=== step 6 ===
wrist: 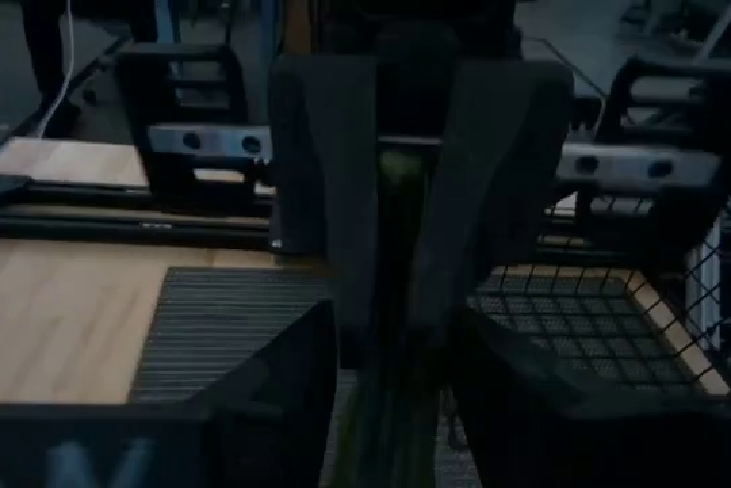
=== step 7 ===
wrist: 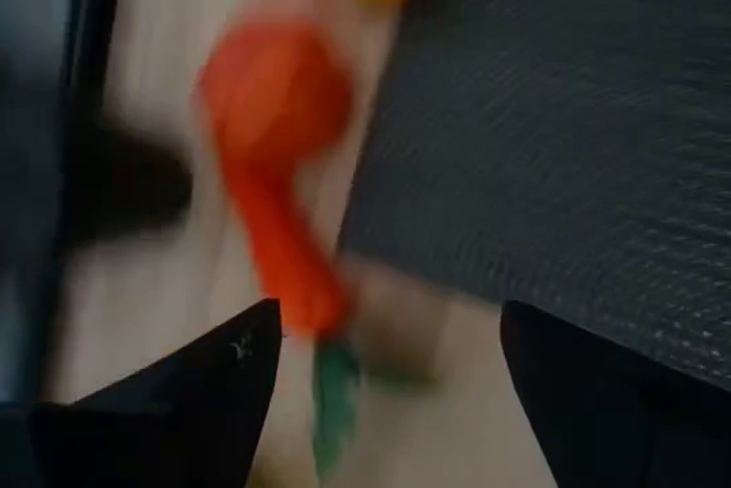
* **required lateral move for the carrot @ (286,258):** left
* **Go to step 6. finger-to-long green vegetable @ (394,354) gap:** 1.7 cm
